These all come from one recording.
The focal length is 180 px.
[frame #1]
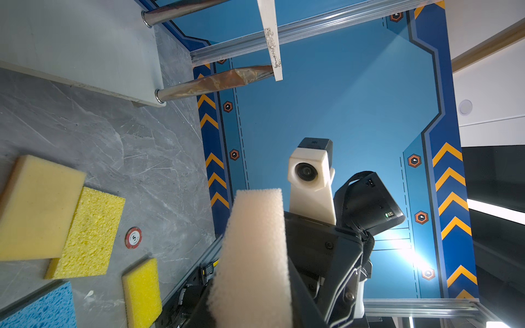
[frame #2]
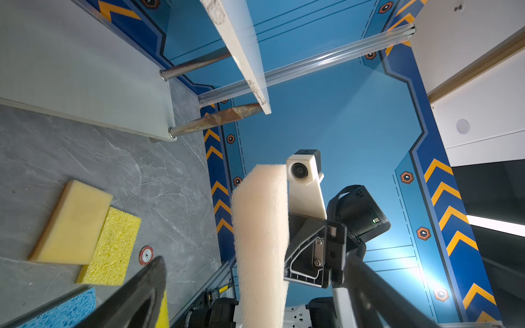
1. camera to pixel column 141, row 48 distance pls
59.4 cm
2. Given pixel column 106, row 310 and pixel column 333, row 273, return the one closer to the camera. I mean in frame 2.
pixel column 106, row 310
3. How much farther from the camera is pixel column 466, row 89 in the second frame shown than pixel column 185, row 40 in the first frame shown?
97.3 cm
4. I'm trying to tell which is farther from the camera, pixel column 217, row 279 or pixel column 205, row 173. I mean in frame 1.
pixel column 205, row 173
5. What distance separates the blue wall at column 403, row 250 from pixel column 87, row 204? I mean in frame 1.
94.7 cm
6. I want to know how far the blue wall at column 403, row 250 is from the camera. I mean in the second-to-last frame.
69.0 cm
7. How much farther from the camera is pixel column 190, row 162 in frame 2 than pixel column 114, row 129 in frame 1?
32.5 cm
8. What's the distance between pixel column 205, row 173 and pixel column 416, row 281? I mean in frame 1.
88.8 cm
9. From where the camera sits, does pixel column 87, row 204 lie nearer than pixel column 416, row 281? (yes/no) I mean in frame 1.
yes
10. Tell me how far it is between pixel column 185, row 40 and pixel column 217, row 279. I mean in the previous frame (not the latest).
83.7 cm
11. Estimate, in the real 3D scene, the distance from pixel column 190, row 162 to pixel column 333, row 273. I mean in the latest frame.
60.5 cm
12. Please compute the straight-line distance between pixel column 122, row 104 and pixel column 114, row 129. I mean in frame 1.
5.8 cm
